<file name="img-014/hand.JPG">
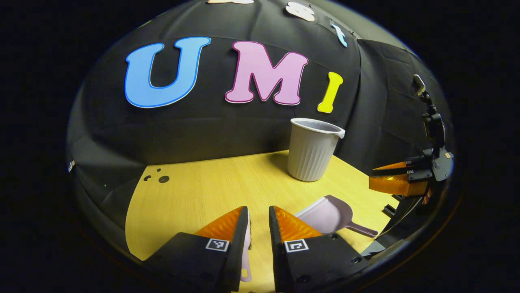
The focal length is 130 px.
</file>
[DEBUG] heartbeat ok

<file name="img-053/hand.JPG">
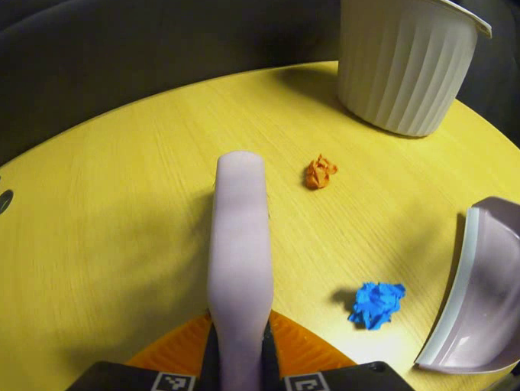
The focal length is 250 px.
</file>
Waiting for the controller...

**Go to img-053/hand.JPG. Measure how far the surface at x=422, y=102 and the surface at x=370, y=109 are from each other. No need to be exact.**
~8 centimeters

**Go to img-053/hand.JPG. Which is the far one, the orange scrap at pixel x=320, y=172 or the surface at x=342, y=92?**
the surface at x=342, y=92

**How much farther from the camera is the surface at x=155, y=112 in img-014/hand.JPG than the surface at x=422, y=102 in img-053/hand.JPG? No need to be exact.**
15 centimeters

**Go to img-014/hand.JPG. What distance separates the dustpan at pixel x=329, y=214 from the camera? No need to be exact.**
~34 centimeters

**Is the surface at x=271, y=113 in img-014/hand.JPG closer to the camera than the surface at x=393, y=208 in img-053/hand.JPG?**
no

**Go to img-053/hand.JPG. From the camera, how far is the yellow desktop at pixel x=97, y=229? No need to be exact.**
~19 centimeters

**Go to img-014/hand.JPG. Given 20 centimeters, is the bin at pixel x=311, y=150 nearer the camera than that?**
no

